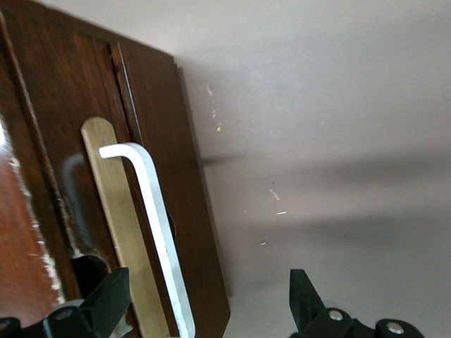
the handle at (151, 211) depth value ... 174 millimetres
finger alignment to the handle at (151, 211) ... left by 38 millimetres; up by 36 millimetres
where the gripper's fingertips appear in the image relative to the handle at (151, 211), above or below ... below
